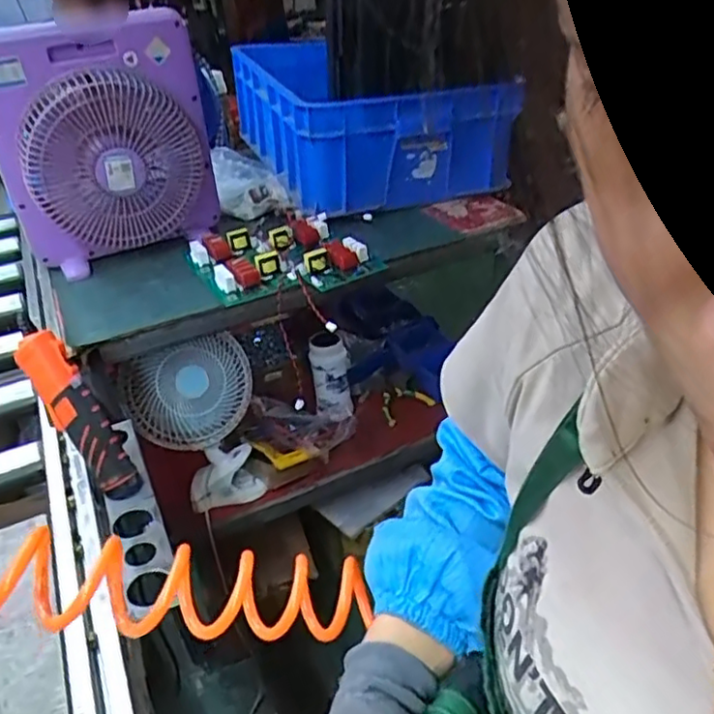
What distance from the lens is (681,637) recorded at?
0.21m

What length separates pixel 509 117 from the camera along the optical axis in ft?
3.75

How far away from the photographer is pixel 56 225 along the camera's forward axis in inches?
37.42

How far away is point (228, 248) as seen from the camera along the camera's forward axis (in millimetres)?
1018

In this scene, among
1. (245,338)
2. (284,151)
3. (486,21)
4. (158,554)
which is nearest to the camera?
(158,554)

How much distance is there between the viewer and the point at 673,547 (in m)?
0.22

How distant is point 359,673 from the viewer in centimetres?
36.4

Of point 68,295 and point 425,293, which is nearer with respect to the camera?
point 68,295

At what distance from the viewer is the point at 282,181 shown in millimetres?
1178

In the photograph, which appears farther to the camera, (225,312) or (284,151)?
(284,151)

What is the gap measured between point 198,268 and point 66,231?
0.20 meters

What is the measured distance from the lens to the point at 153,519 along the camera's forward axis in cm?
66.5

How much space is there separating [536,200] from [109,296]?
730 millimetres

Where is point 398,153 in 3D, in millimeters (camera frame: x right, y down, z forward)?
(71, -351, 1097)

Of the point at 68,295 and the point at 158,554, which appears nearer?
the point at 158,554

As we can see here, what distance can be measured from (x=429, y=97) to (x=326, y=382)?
1.814ft

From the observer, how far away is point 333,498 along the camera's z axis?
1294 millimetres

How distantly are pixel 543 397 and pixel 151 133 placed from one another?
0.86 metres

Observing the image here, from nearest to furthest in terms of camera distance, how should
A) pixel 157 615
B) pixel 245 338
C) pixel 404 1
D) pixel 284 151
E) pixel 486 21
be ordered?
pixel 157 615, pixel 404 1, pixel 486 21, pixel 284 151, pixel 245 338

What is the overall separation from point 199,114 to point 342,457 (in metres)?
0.65

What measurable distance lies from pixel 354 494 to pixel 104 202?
28.91 inches

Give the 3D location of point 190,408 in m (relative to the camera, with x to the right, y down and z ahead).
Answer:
(-0.269, 0.083, 1.025)

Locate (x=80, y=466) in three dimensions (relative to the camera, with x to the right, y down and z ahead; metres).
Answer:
(-0.294, 0.117, 0.677)
